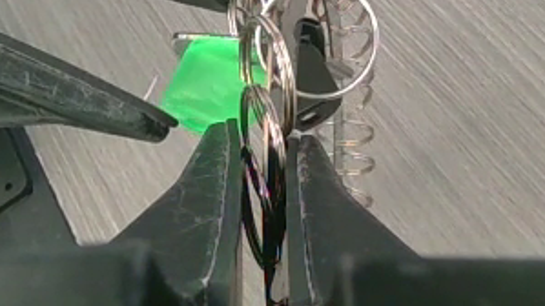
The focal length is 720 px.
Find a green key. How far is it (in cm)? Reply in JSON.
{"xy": [203, 93], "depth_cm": 14.7}
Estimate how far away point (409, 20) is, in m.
0.529
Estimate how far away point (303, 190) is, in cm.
10.4
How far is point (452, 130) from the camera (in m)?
0.483
